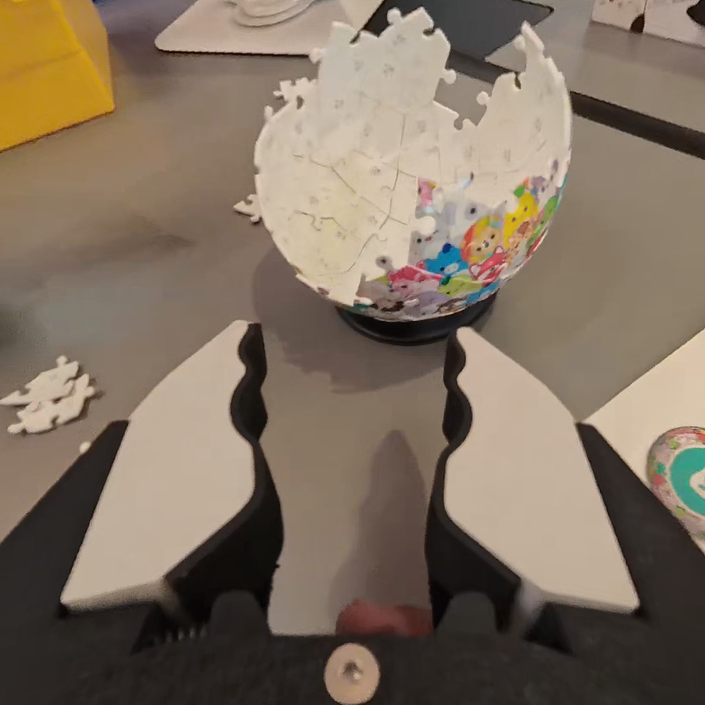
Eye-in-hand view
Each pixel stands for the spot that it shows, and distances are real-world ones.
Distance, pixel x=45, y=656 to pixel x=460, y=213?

My estimate is 0.136 m.

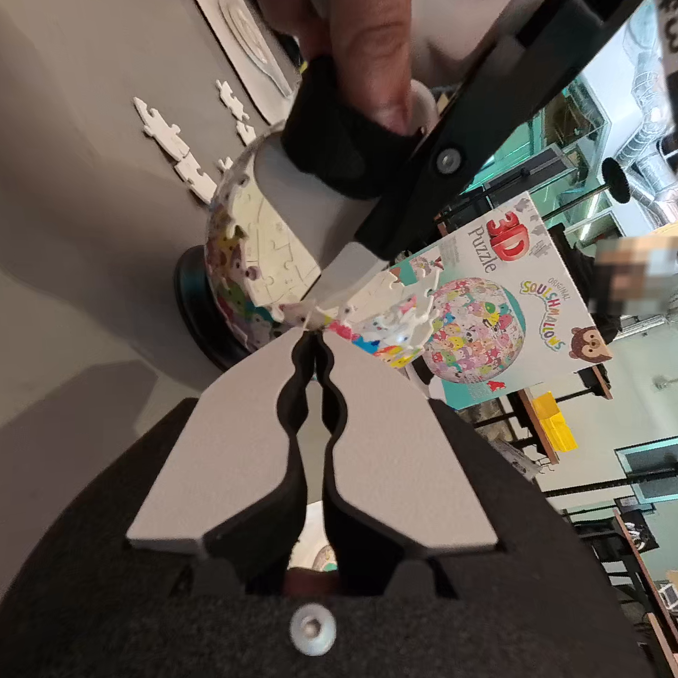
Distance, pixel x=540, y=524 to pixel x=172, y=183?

My estimate is 0.242 m.

